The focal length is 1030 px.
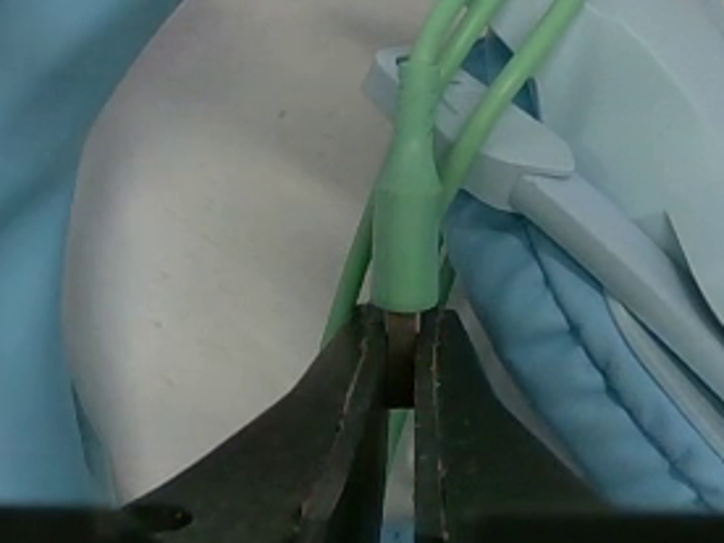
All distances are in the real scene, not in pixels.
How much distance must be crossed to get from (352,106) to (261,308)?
1.99 inches

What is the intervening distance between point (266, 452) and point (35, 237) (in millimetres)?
132

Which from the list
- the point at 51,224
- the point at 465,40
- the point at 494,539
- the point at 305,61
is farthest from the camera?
the point at 305,61

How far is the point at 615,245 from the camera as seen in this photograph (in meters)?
0.134

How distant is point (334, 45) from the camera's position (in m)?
0.232

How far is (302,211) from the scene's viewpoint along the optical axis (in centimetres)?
23.5

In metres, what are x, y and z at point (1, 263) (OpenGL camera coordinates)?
(-0.070, 0.002, -0.207)

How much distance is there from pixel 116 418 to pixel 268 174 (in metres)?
0.067

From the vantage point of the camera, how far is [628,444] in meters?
0.138

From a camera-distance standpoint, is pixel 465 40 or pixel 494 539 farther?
pixel 465 40

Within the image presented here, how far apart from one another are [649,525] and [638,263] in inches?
4.07

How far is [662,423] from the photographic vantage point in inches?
5.37

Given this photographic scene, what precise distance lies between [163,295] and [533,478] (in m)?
0.168

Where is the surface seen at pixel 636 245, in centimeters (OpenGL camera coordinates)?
(3.7, 0.4, -13.5)

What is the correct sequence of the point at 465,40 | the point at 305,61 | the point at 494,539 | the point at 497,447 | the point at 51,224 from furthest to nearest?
the point at 305,61 → the point at 51,224 → the point at 465,40 → the point at 497,447 → the point at 494,539

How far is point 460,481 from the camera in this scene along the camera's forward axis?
86 millimetres

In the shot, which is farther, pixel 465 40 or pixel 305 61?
pixel 305 61

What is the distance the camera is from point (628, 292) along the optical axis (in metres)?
0.135

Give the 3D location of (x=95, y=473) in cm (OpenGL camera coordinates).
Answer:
(-5.9, -4.5, -23.8)

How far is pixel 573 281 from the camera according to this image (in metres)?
0.137

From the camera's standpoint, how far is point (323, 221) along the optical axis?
0.234 meters

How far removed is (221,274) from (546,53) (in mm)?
120

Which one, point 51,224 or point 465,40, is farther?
point 51,224
